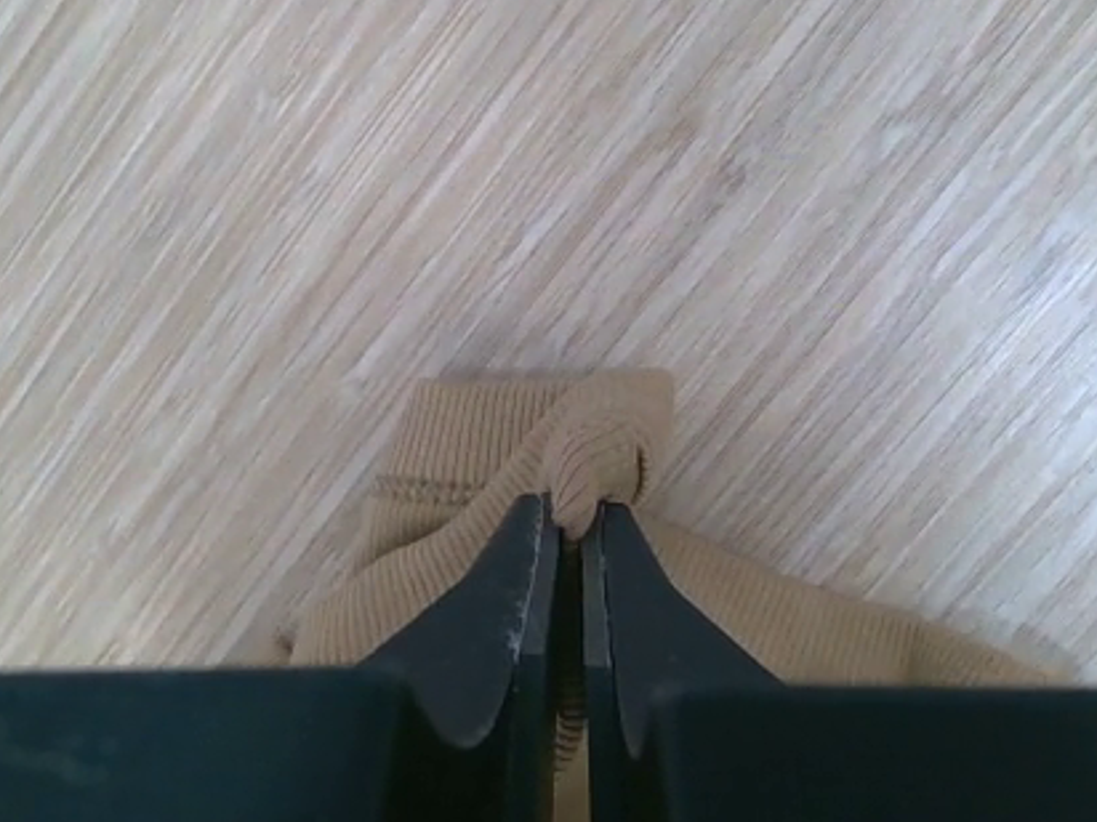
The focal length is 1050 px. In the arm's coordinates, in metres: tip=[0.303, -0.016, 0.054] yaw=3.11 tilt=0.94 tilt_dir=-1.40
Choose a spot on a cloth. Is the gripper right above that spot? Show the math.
Cloth: pixel (485, 442)
Going straight down, the gripper lands at: (637, 516)
Error right in the image ≈ -0.027 m
Error up in the image ≈ 0.013 m
Image right, in the arm's axes = (cos(yaw), sin(yaw)) = (cos(3.11), sin(3.11)) = (-1.000, 0.032)
Image up, in the arm's axes = (-sin(yaw), cos(yaw)) = (-0.032, -1.000)
Move = error right * image right + error up * image up = -0.027 * (-1.000, 0.032) + 0.013 * (-0.032, -1.000) = (0.027, -0.014) m
New position = tip + move = (0.303, -0.016) + (0.027, -0.014) = (0.330, -0.030) m
Length of the move = sqrt(0.027^2 + (-0.014)^2) = 0.030 m
Lined up (within 0.02 m)? 0.030 >= 0.02, so no
